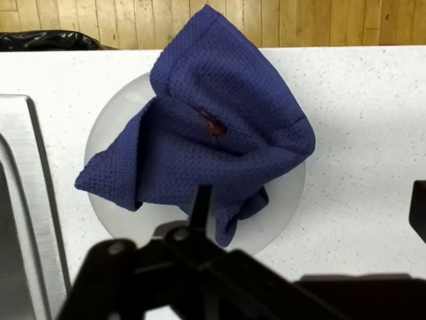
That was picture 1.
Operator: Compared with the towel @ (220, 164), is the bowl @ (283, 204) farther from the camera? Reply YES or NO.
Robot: YES
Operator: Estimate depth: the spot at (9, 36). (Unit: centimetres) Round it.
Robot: 71
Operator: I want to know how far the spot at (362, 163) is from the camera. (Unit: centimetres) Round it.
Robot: 43
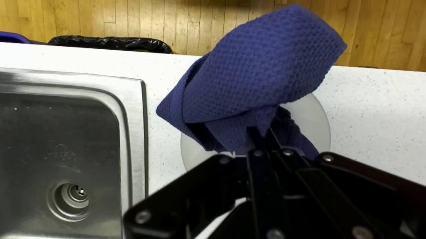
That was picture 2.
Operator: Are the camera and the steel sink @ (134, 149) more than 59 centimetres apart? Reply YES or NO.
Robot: NO
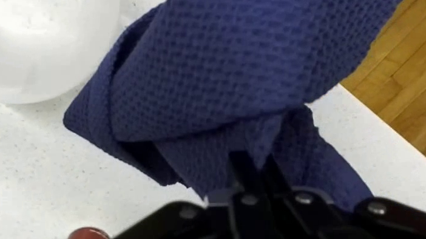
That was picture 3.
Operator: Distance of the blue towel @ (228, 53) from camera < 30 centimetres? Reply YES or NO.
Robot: YES
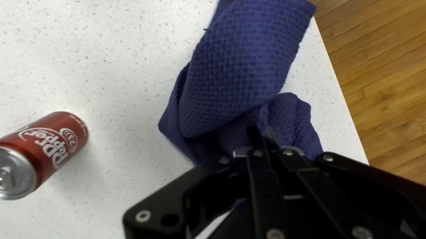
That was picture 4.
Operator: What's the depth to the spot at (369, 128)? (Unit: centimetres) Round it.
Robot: 120
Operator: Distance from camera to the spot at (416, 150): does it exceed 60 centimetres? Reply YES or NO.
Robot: YES
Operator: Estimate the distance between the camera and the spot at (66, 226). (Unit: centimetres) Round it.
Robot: 36
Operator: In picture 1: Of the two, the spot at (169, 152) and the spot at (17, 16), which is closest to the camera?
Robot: spot at (169, 152)
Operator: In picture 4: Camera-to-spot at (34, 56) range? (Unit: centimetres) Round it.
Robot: 28
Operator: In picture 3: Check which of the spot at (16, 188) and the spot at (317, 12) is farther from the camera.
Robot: spot at (16, 188)
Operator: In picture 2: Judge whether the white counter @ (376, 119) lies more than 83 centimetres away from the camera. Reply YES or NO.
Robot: NO
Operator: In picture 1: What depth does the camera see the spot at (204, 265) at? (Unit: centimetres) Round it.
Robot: 10
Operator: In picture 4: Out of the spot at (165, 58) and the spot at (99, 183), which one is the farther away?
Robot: spot at (99, 183)
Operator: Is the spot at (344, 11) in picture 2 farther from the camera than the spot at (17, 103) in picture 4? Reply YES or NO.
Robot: YES
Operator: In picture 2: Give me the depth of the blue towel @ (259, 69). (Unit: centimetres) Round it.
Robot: 13
